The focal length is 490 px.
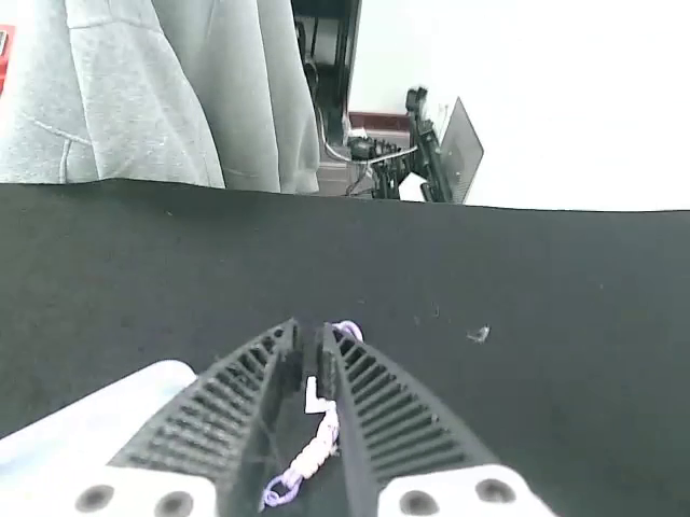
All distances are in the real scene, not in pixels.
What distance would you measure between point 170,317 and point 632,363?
15.49 inches

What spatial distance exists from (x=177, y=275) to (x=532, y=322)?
1.053 ft

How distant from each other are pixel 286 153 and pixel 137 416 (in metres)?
0.625

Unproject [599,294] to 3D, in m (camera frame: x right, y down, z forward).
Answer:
(0.245, 0.039, 0.462)

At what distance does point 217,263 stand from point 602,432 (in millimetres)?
350

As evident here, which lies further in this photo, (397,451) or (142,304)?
(142,304)

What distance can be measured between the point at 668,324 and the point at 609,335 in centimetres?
6.2

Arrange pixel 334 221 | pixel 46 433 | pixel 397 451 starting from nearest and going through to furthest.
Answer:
1. pixel 397 451
2. pixel 46 433
3. pixel 334 221

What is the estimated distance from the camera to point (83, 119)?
491mm

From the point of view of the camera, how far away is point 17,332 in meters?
0.397

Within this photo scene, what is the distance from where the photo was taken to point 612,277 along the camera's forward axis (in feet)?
1.561

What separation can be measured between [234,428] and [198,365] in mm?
319

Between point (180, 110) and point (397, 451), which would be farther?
point (180, 110)

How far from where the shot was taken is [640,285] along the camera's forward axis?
1.549ft

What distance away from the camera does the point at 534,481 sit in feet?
1.153

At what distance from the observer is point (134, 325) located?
40.7cm

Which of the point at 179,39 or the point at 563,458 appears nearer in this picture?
the point at 563,458

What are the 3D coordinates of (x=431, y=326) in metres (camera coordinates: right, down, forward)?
(0.081, 0.064, 0.426)

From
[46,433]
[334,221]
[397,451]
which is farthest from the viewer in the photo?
[334,221]

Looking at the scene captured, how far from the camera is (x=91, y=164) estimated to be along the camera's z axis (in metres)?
0.519

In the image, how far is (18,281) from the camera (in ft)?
1.409

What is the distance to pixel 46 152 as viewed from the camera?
50.6 centimetres

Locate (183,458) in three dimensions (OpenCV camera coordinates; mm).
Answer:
(-25, 33, 80)
